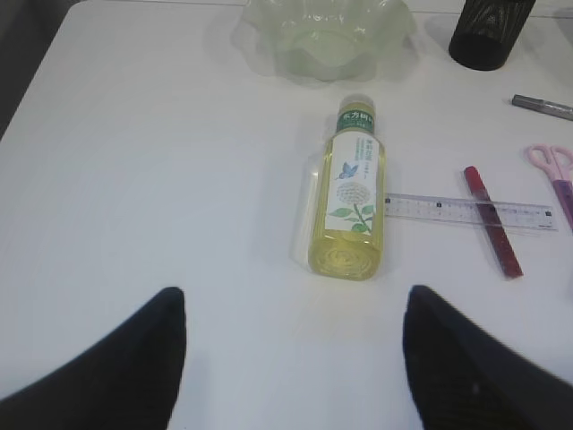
1. Given the spot at column 232, row 39 and the spot at column 415, row 202, return the one farther from the camera.
That would be the spot at column 232, row 39.
2. For this image, determine the depth of the spot at column 227, row 73. A rough figure will do.
58 cm, roughly.
3. Can you estimate how far the spot at column 415, row 202 is from the spot at column 428, row 258? A rough figure will do.
Straight line: 6 cm.
4. does the spot at column 448, row 161 exceed 20 cm in distance from the camera
Yes
5. Say the depth of the spot at column 320, row 288. A rough figure will do.
Somewhere near 39 cm.
6. Identify whichever of the spot at column 483, row 357 and the spot at column 428, row 258 lies farther from the camera.
My answer is the spot at column 428, row 258.
